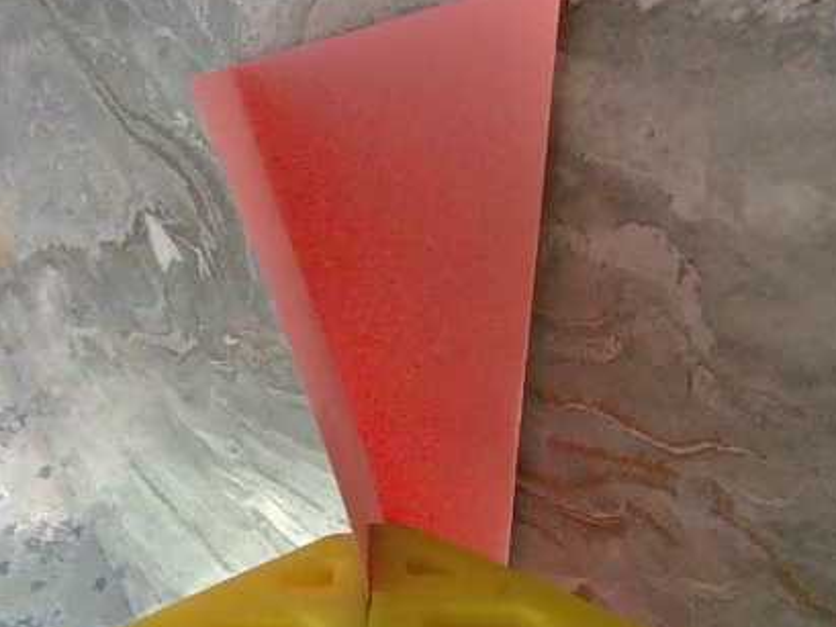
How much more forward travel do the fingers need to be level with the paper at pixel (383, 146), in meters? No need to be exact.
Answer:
0.03 m.
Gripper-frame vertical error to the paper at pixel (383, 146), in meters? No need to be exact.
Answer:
0.04 m up.
